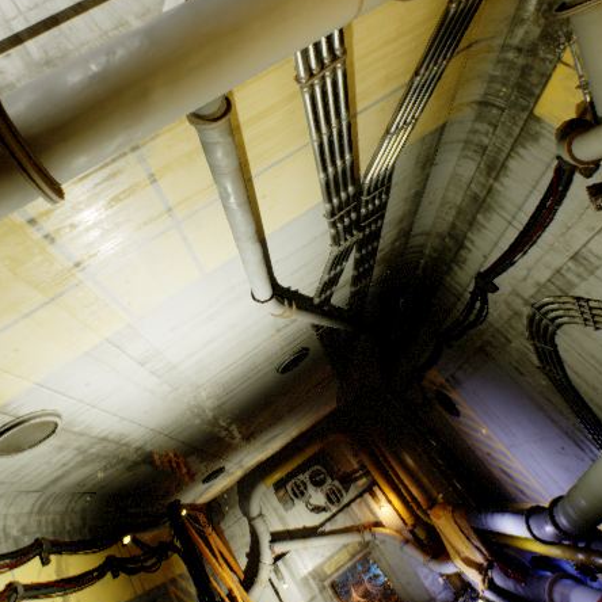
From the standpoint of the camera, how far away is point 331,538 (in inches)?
680

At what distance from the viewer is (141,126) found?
6.87 feet

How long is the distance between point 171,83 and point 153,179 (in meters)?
1.26

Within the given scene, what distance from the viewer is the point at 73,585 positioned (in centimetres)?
682

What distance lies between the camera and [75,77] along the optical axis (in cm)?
186

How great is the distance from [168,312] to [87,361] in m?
1.01

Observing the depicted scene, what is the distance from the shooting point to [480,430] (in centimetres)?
1188

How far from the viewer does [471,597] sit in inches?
616

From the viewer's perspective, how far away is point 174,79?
201 centimetres

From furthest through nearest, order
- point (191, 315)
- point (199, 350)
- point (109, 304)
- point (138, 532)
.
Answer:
point (138, 532) > point (199, 350) > point (191, 315) > point (109, 304)

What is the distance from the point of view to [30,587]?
19.4ft

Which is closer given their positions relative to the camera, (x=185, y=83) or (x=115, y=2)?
(x=185, y=83)

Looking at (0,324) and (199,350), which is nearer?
(0,324)

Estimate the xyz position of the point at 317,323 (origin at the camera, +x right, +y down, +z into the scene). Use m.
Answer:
(0.25, 0.35, 7.69)

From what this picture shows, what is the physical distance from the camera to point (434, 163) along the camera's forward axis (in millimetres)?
6113

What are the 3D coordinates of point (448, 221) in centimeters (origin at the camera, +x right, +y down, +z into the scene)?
(238, -135, 740)

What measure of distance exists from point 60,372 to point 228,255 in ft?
7.11

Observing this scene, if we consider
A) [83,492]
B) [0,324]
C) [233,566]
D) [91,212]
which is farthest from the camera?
[233,566]

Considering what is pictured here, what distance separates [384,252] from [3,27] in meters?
6.23

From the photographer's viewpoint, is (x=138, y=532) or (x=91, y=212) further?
(x=138, y=532)

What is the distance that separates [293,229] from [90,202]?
2.62 metres

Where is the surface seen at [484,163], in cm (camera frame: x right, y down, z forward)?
(241, -186, 594)

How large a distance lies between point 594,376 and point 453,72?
15.9 ft
